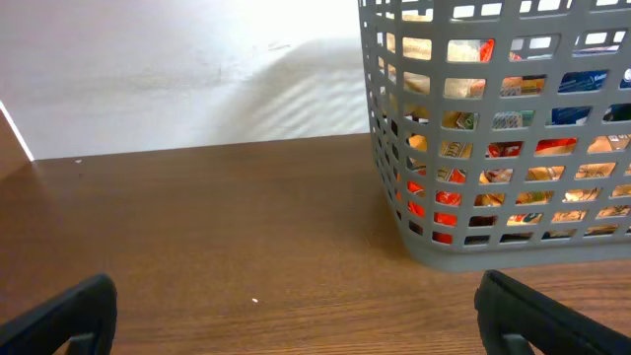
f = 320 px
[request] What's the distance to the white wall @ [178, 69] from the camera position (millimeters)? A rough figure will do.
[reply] Depth: 554 millimeters.
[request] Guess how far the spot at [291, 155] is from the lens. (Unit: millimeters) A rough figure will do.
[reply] That's 565 millimeters.
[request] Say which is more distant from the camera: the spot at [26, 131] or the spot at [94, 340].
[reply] I'd go with the spot at [26, 131].
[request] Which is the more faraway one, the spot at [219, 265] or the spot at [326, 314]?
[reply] The spot at [219, 265] is deeper.
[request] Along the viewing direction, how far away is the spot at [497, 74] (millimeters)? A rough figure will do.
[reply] About 189 millimeters.
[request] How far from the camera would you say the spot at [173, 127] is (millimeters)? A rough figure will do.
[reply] The depth is 605 millimeters.
